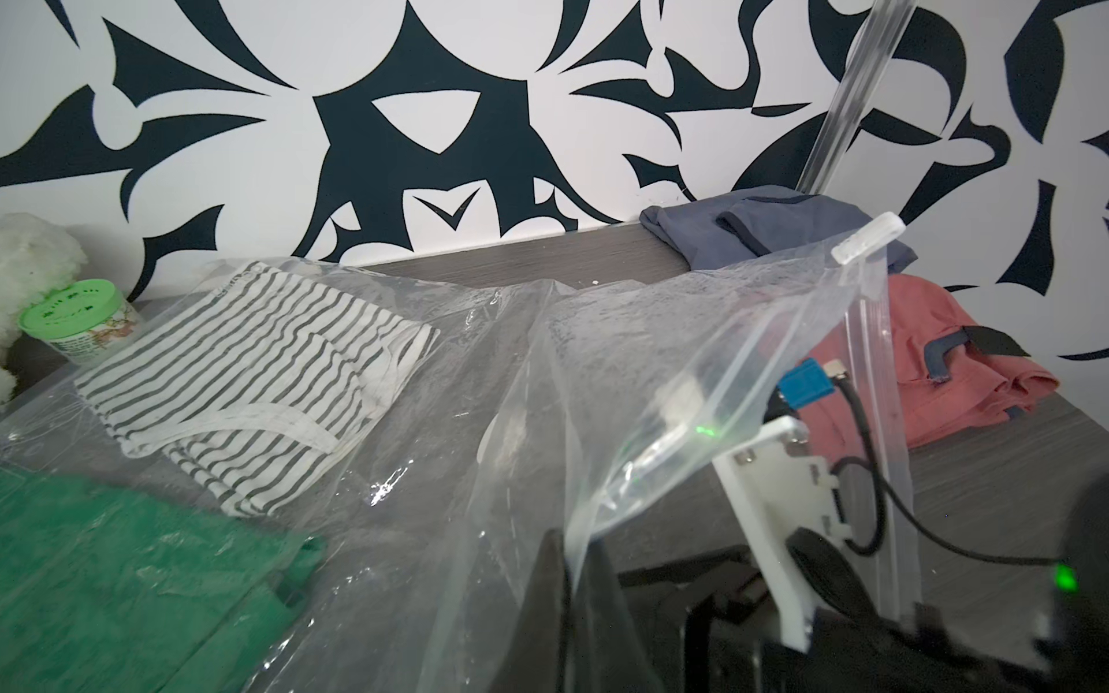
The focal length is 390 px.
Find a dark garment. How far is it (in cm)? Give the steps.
Location: (733, 227)
Endpoints: (664, 241), (853, 205)
Apparent span = √((853 - 664)² + (241 - 205)²) = 192 px
Real span ≈ 27.6 cm
Depth = focal length × real span / apparent span = 390 × 27.6 / 192 = 56.1 cm
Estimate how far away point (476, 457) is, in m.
0.323
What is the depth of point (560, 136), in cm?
51.4
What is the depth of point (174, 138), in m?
0.392
